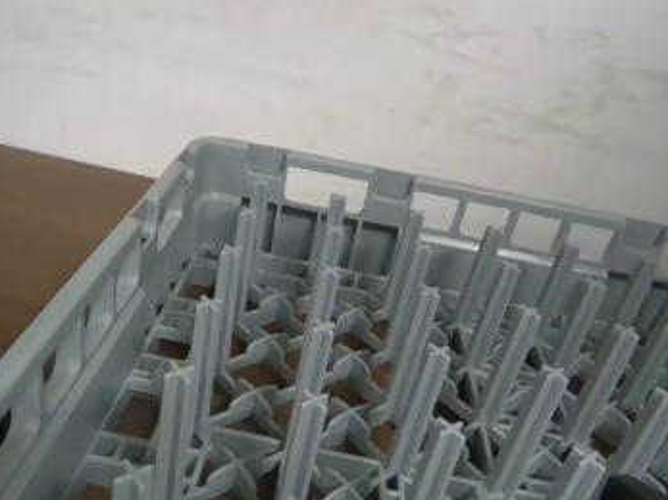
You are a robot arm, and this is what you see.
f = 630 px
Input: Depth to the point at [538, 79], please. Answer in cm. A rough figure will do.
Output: 55 cm
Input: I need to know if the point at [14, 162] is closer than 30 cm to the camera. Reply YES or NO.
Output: NO
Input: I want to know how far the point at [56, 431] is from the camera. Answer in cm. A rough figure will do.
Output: 24 cm
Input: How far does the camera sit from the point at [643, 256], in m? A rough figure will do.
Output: 0.49 m
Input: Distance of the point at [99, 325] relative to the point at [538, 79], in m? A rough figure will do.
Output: 0.43 m
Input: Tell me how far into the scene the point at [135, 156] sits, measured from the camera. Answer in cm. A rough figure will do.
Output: 63 cm
